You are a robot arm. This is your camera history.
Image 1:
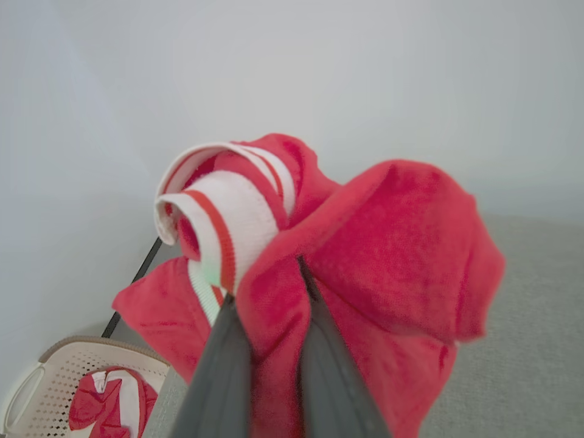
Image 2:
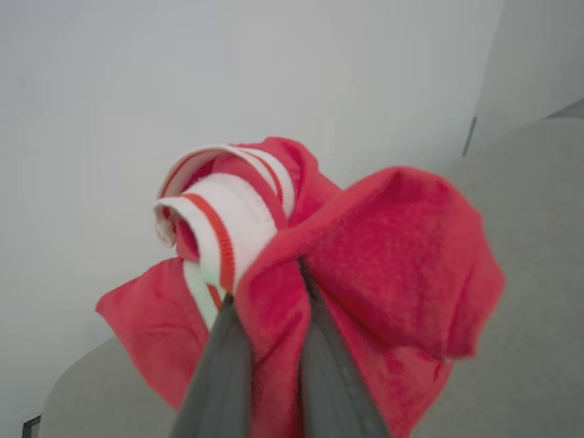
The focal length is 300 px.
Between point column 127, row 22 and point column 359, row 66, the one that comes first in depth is point column 127, row 22.
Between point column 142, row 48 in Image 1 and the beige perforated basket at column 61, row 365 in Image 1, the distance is 55 cm.
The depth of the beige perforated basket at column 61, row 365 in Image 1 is 48 cm.
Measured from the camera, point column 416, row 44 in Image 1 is 33 cm away.
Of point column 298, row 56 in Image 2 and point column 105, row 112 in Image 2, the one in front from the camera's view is point column 105, row 112 in Image 2.
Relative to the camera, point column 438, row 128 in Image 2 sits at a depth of 61 cm.
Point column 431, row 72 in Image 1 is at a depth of 35 cm.
